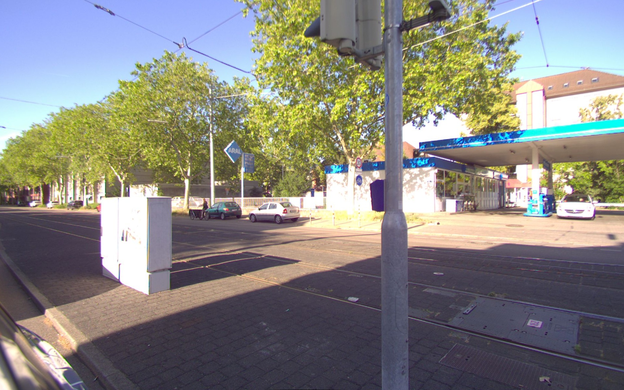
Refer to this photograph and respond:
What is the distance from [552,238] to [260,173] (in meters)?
53.7

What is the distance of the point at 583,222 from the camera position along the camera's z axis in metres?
17.1

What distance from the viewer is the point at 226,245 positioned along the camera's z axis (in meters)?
9.49

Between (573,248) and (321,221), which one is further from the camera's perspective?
(321,221)

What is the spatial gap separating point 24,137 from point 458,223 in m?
82.4

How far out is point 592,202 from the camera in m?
18.7

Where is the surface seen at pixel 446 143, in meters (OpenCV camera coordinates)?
(9.43, -3.32, 21.99)

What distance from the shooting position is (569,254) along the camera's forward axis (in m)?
7.83

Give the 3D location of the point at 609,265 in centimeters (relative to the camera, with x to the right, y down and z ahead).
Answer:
(590, 136, 633)

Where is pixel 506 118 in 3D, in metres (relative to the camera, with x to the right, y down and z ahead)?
(30.08, -11.10, 48.86)

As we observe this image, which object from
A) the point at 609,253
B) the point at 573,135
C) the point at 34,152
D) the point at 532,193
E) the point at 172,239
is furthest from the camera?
the point at 34,152

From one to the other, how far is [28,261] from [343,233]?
10726mm

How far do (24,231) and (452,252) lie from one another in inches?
747

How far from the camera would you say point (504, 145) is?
68.7 ft

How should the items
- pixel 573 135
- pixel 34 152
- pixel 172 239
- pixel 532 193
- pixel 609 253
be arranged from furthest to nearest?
pixel 34 152 > pixel 532 193 > pixel 573 135 > pixel 609 253 > pixel 172 239

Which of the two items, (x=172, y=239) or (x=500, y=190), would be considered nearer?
(x=172, y=239)

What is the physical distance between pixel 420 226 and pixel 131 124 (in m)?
29.5

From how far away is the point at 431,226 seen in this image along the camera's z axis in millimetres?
16833

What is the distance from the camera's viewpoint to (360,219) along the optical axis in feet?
67.5

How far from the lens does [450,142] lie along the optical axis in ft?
71.5

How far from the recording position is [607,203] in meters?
37.1

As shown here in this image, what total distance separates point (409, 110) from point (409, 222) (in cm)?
1730

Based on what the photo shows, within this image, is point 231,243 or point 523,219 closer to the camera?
point 231,243
